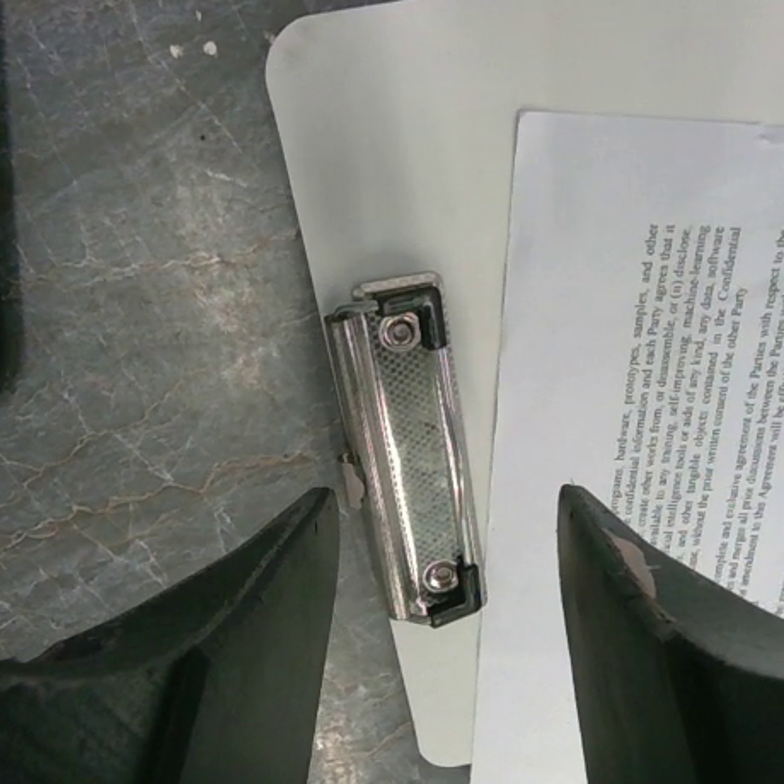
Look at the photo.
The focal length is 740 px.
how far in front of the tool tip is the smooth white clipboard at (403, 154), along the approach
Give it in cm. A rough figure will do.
7 centimeters
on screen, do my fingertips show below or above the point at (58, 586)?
above
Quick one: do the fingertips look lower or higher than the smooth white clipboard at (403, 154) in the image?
lower
